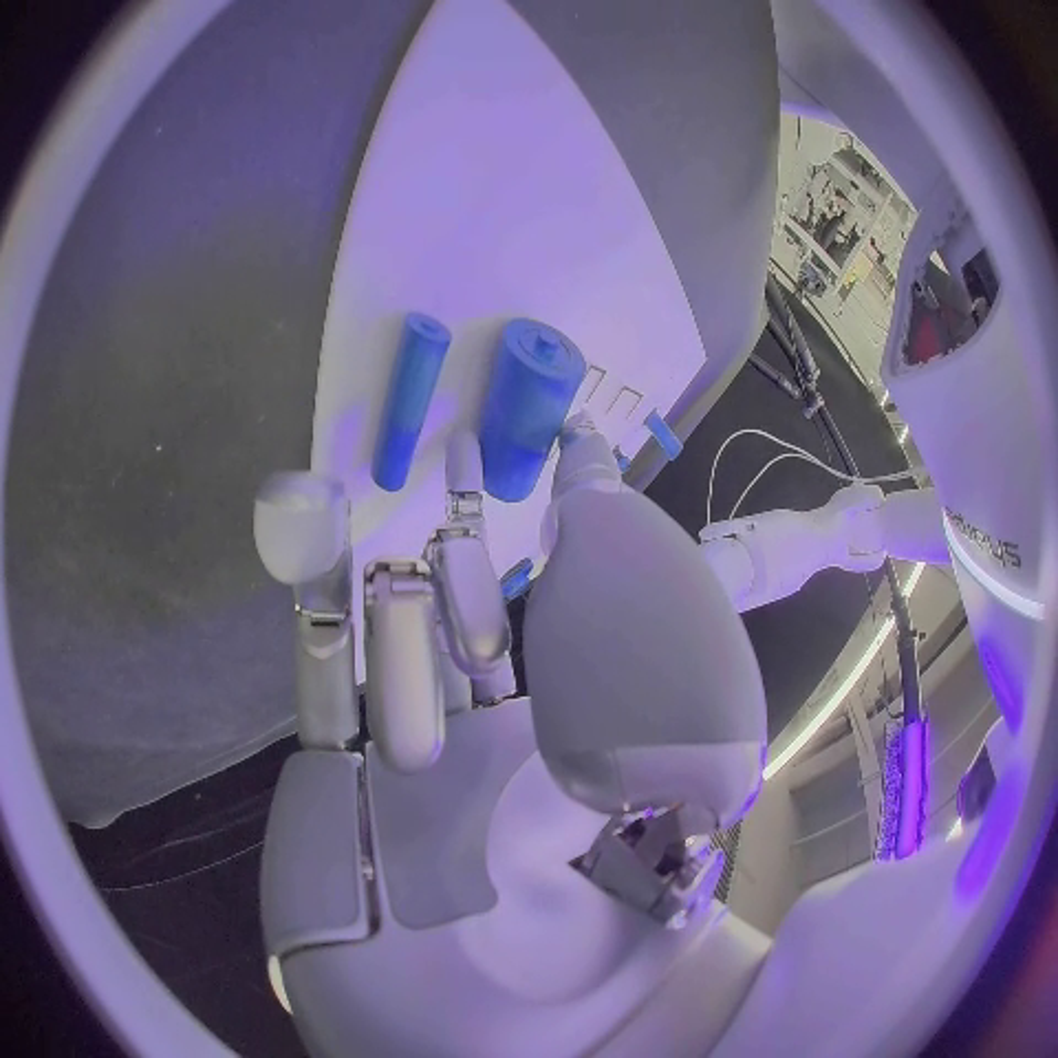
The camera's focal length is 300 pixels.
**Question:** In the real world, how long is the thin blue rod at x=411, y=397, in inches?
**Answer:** 1.9

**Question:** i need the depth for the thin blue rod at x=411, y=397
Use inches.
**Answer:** 3.2

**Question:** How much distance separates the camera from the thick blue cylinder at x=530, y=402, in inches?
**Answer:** 4.0

